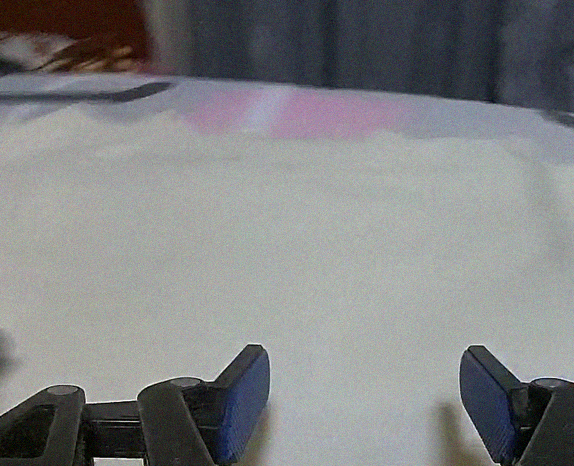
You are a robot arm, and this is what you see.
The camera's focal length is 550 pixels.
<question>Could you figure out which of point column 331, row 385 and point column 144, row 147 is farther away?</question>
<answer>Point column 144, row 147</answer>
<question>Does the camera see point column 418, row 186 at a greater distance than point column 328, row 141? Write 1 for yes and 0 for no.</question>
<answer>0</answer>
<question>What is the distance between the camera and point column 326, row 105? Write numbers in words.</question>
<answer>Thirty-nine centimetres</answer>
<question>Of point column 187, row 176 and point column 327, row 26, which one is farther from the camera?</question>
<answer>Point column 327, row 26</answer>
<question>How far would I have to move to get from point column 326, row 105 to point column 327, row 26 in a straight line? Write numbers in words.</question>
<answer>Eighty-eight centimetres</answer>
